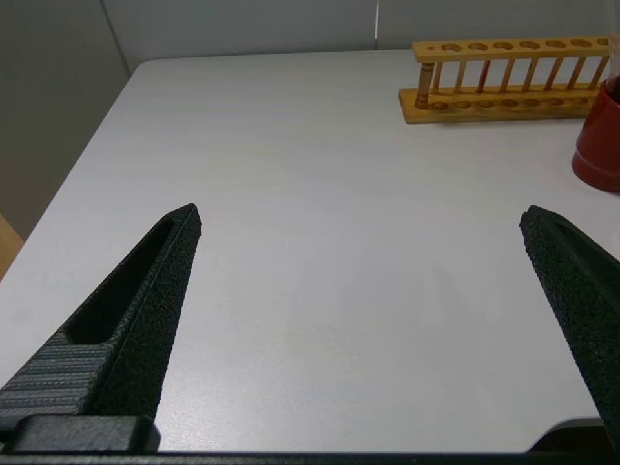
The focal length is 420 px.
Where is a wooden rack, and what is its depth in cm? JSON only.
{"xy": [527, 101], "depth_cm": 42.9}
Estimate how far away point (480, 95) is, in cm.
43.3
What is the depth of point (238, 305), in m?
0.283
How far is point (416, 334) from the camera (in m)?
0.266
